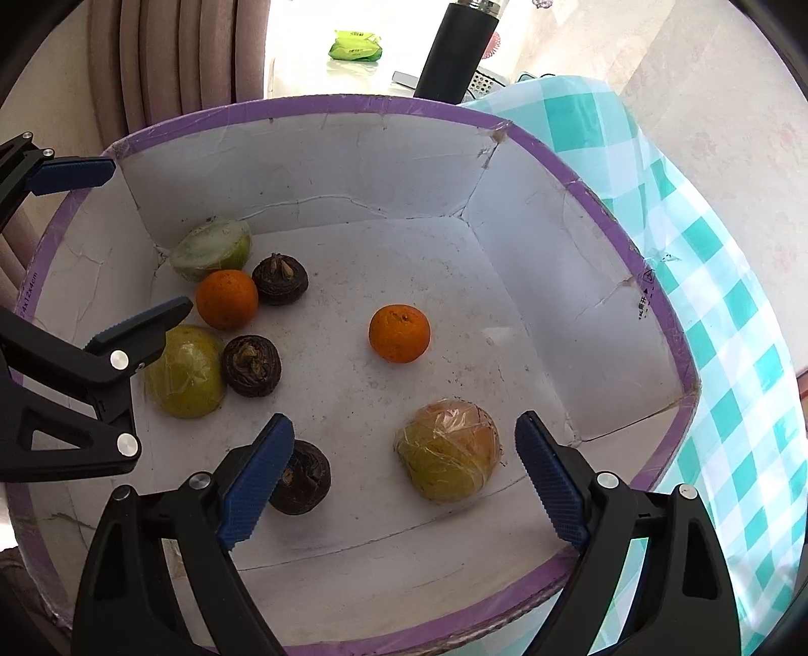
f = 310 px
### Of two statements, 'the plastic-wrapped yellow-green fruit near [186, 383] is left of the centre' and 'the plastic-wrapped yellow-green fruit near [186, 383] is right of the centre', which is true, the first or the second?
the first

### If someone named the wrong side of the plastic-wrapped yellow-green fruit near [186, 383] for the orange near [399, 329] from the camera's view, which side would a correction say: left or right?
right

